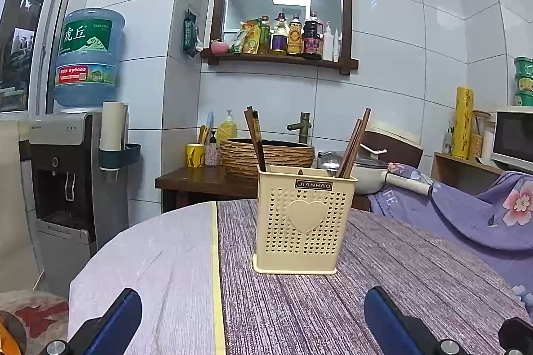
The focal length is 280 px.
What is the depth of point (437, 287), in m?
0.377
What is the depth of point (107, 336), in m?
0.077
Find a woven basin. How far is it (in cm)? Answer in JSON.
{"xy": [238, 153], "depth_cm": 98.9}
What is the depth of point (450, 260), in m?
0.468
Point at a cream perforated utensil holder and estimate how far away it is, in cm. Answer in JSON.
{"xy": [303, 205], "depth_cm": 38.3}
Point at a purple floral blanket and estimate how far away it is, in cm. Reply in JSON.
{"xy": [488, 225], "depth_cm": 65.7}
